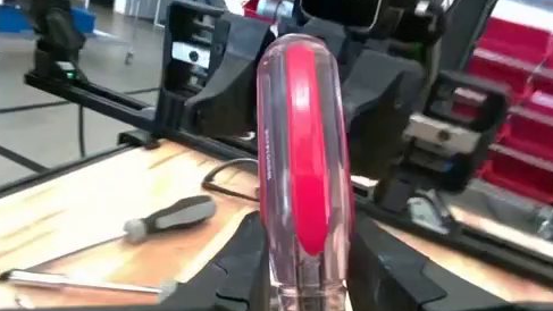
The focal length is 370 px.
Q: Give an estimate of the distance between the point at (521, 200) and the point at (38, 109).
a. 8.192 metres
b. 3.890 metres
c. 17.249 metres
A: b
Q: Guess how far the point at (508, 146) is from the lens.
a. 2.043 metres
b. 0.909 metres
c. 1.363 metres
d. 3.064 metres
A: d
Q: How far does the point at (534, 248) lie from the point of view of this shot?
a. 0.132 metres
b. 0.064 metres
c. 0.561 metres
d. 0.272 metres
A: c
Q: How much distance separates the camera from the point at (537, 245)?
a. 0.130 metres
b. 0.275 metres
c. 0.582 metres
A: c
